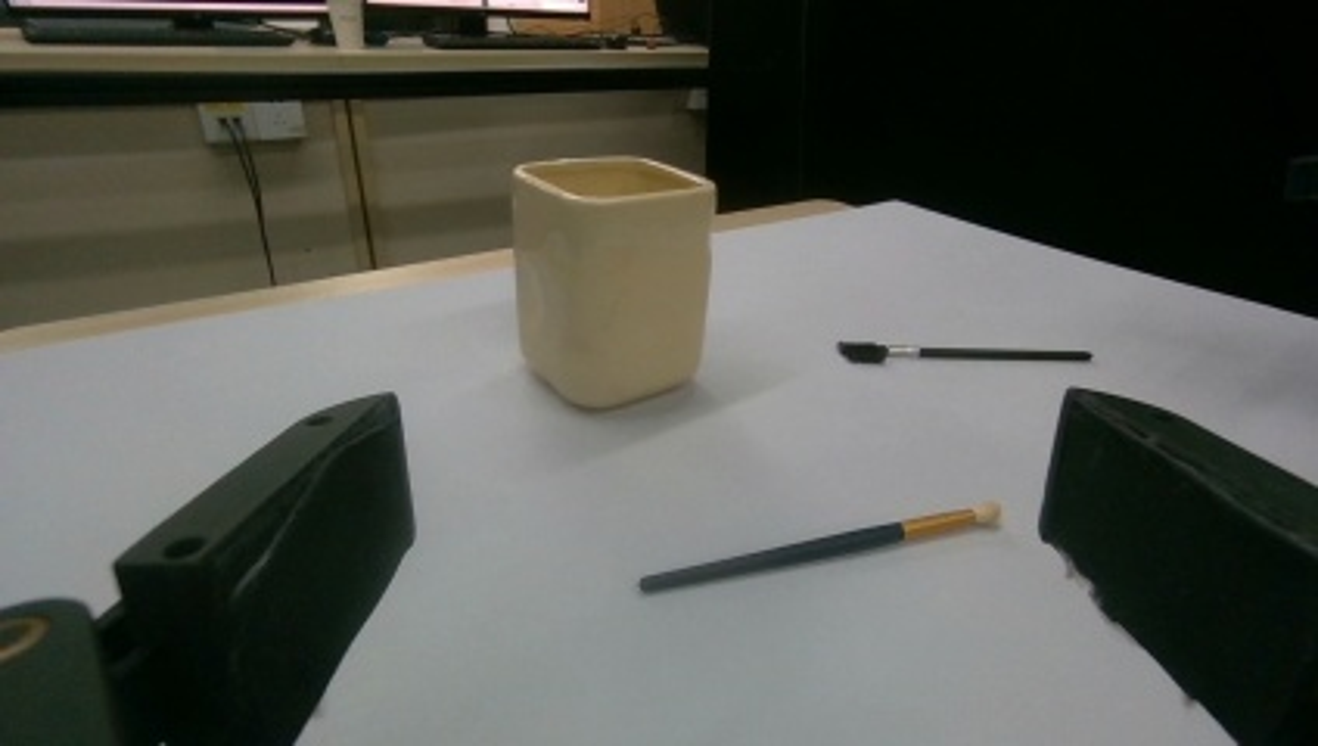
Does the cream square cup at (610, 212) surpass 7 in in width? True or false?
false

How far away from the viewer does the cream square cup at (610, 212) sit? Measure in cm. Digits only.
29.0

